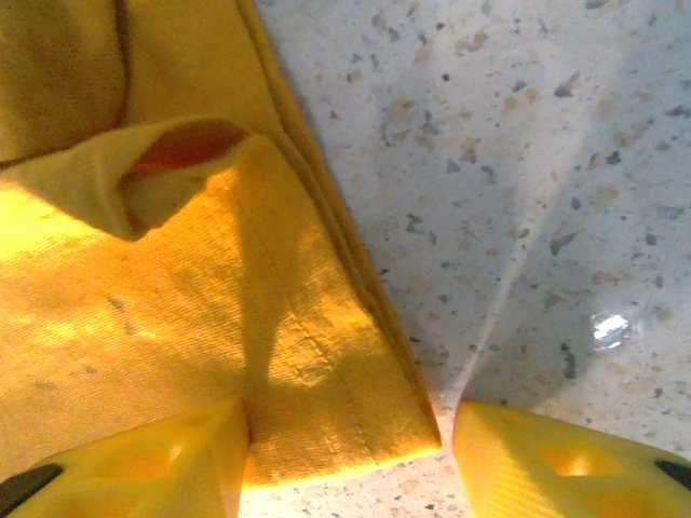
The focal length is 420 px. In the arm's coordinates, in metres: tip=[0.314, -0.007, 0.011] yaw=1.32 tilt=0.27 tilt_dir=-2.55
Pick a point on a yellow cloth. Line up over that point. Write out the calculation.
Yellow cloth: at (251, 296)
Going straight down, the gripper lands at: (353, 420)
Error right in the image ≈ -0.020 m
Error up in the image ≈ 0.030 m
Image right, in the arm's axes = (cos(yaw), sin(yaw)) = (cos(1.32), sin(1.32)) = (0.248, 0.969)
Image up, in the arm's axes = (-sin(yaw), cos(yaw)) = (-0.969, 0.248)
Move = error right × image right + error up × image up = -0.020 × (0.248, 0.969) + 0.030 × (-0.969, 0.248) = (-0.034, -0.012) m
New position = tip + move = (0.314, -0.007) + (-0.034, -0.012) = (0.280, -0.019) m
Length of the move = √((-0.034)² + (-0.012)²) = 0.036 m
Already lined up (within 0.02 m)? 0.036 ≥ 0.02, so no
